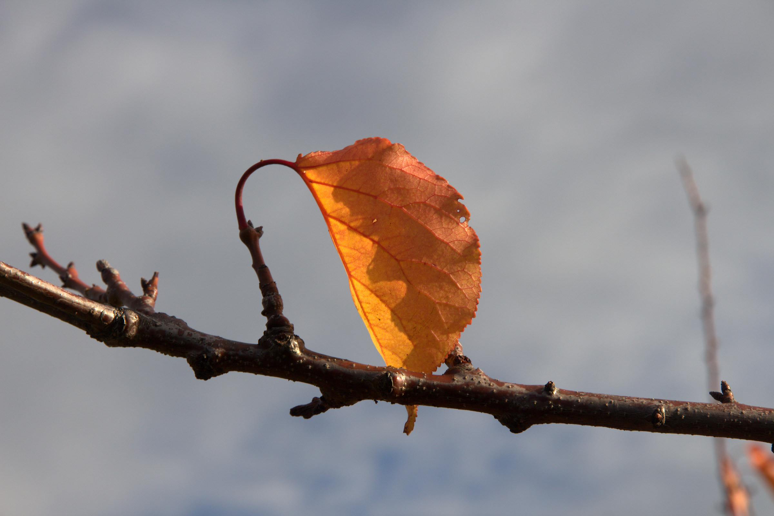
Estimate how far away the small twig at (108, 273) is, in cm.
53.5
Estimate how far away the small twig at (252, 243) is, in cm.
52.0
